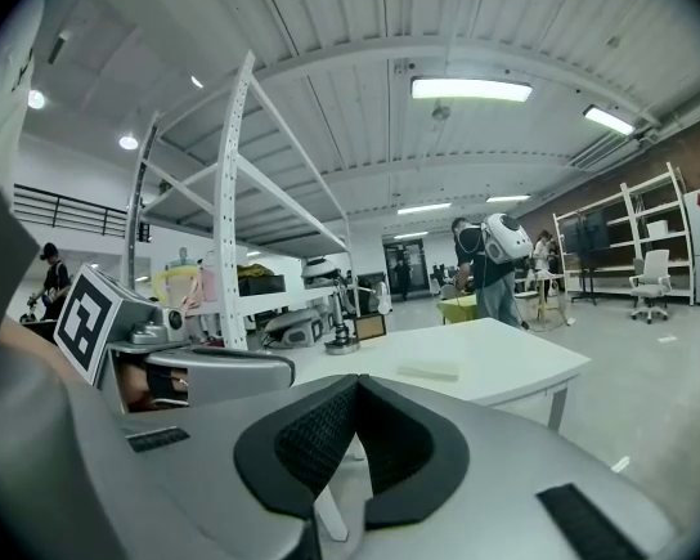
the spot at pixel <205, 205> compared to the spot at pixel <321, 107>, nearer	The spot at pixel <205, 205>.
camera distance the spot at pixel <520, 298> minus the spot at pixel <371, 133>	0.42 m.
the spot at pixel <460, 157> depth	2.56 m.
the spot at pixel <342, 120> range from camera	1.87 m.
the spot at pixel <189, 241> distance from viewpoint	3.90 m.
3D dist the spot at pixel <205, 205> to the spot at pixel <371, 133>	2.47 m.
d(the spot at pixel <460, 157>, the spot at pixel <342, 120>)	2.02 m.
the spot at pixel <189, 241> / the spot at pixel <520, 298> distance	6.91 m.
